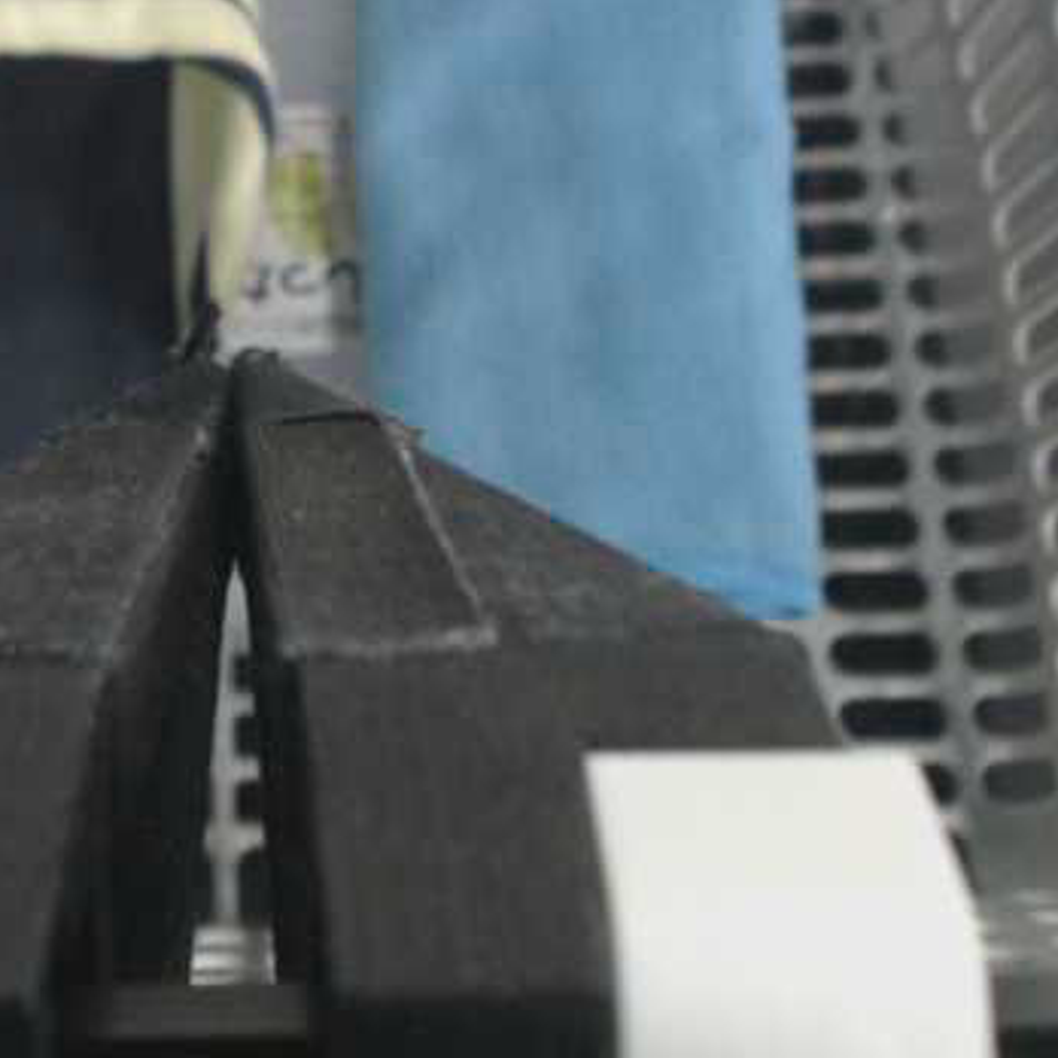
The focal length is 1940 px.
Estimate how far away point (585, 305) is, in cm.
34.4
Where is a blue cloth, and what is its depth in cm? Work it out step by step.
Pixel: (573, 138)
Edge pixels: (364, 248), (792, 217)
Span in the image = √((792 − 364)² + (248 − 217)²) = 429 px
Physical span ≈ 7.7 cm
Depth = focal length × physical span / span in the image = 1940 × 7.7 / 429 = 34.8 cm
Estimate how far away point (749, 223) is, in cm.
34.4
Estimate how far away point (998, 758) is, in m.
0.422
